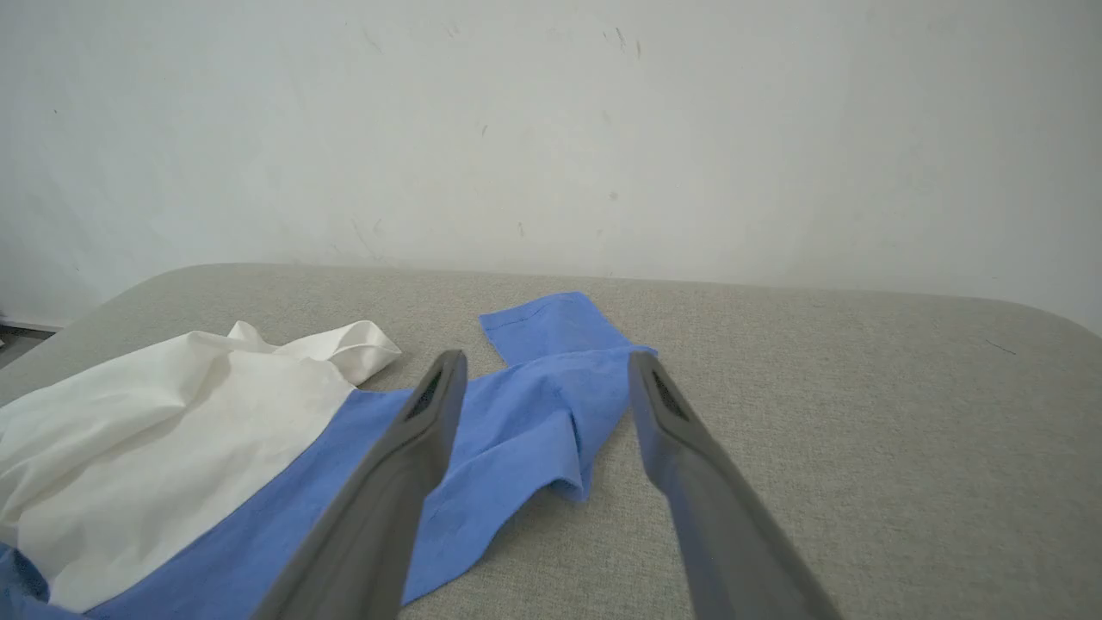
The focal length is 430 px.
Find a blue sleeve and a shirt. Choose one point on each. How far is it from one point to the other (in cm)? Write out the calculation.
Blue sleeve: pixel (544, 322), depth ≈ 34.9 cm
Shirt: pixel (198, 431), depth ≈ 25.1 cm
Offset in the image plane ≈ 21.8 cm
Depth offset = 34.9 - 25.1 = 9.8 cm
Straight-line distance = √(offset in the image plane² + depth offset²) = √(21.8² + 9.8²) = 23.9 cm
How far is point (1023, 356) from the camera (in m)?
0.31
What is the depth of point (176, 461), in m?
0.23
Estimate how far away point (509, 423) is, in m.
0.26
